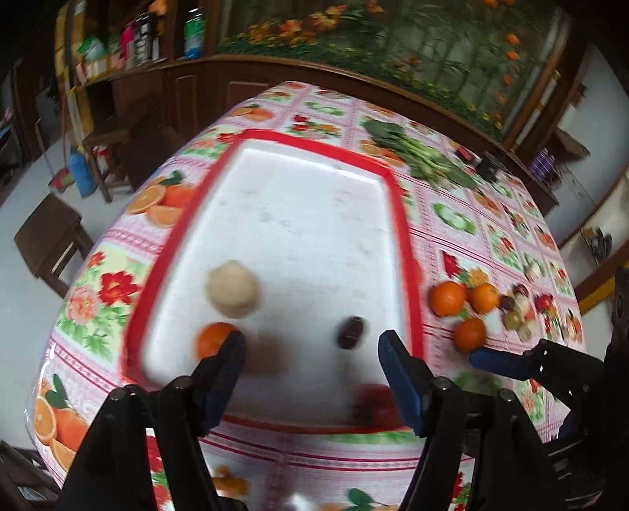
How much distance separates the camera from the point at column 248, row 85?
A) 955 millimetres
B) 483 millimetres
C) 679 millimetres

A

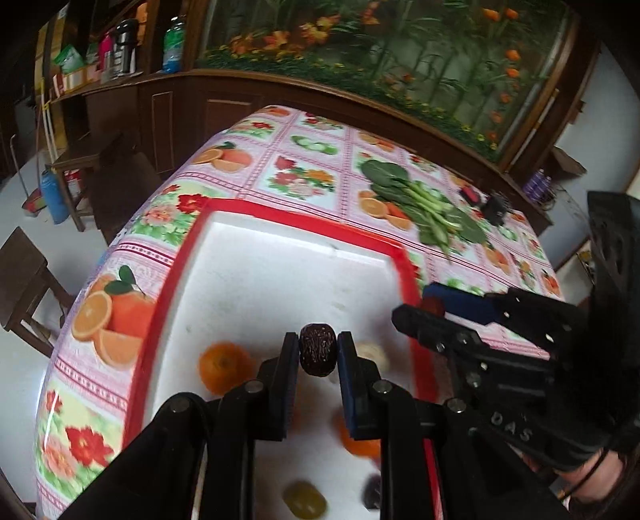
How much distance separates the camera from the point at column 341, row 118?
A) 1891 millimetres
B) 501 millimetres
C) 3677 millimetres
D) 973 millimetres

D

